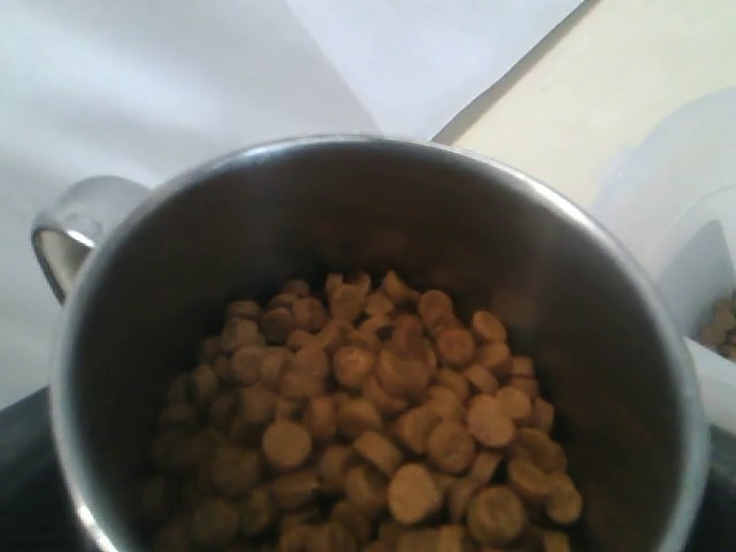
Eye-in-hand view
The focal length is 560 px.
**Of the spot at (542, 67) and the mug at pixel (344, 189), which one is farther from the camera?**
spot at (542, 67)

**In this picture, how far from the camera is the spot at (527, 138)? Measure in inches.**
17.2

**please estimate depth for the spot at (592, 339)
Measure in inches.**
3.5

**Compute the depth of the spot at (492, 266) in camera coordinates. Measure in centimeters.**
10.4

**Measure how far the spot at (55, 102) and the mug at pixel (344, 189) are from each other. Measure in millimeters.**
332

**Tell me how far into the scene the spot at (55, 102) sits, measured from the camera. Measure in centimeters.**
36.1

